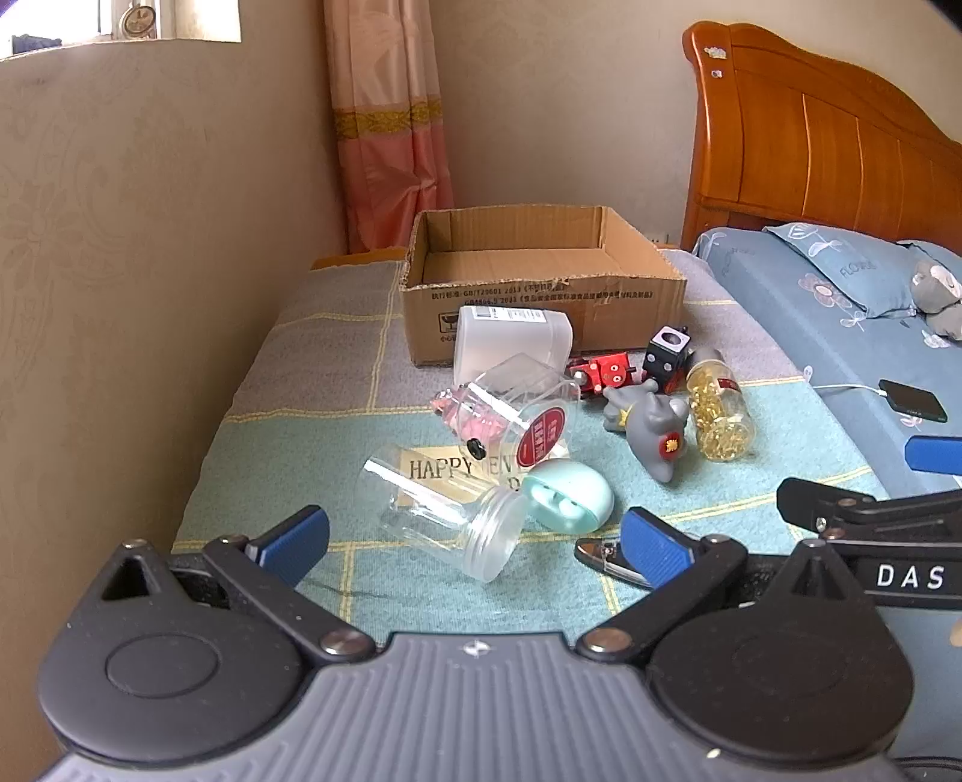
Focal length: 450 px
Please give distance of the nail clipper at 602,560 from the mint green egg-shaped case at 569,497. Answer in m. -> Approximately 0.043 metres.
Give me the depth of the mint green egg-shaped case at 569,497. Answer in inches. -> Approximately 10.2 inches.
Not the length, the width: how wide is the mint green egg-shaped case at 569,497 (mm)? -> Approximately 58 millimetres.
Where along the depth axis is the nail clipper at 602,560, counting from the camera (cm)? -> Approximately 24.1 centimetres.
